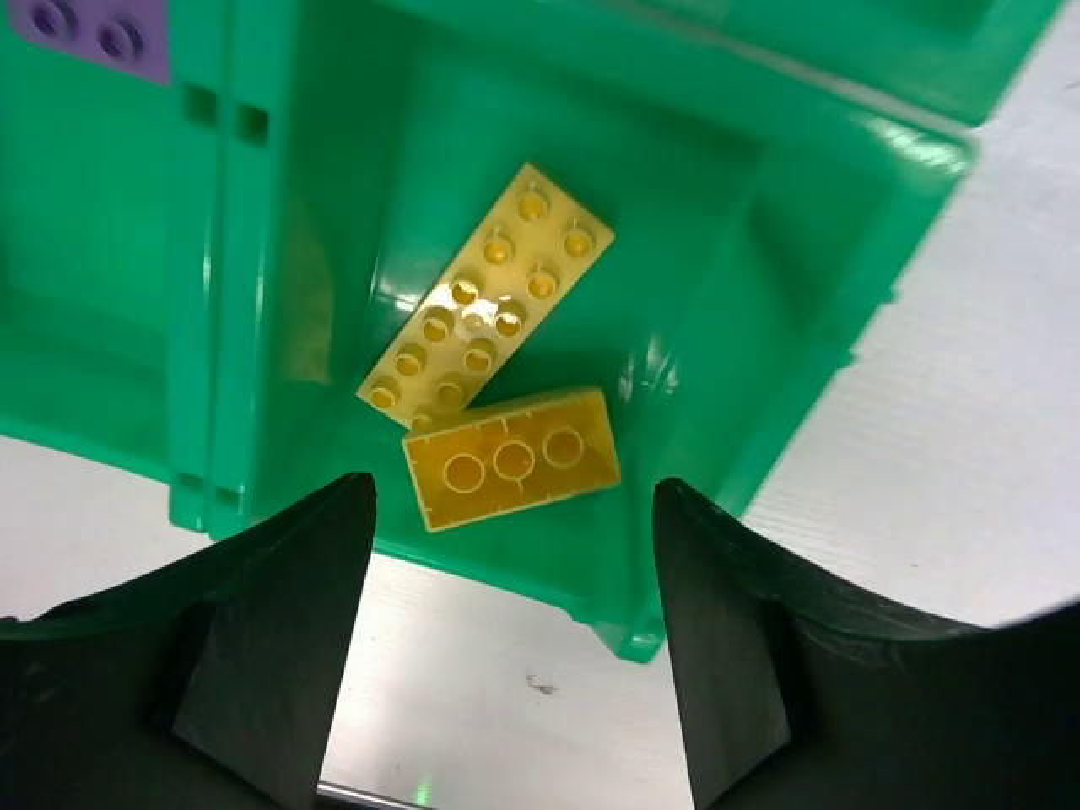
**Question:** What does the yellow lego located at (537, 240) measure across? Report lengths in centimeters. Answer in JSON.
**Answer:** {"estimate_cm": 3.0}

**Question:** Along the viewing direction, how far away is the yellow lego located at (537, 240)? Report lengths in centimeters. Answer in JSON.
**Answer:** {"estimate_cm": 18.4}

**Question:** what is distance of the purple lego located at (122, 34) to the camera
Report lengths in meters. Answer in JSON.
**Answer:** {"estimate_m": 0.155}

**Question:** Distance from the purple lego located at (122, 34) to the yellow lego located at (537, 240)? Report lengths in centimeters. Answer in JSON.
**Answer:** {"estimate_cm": 11.1}

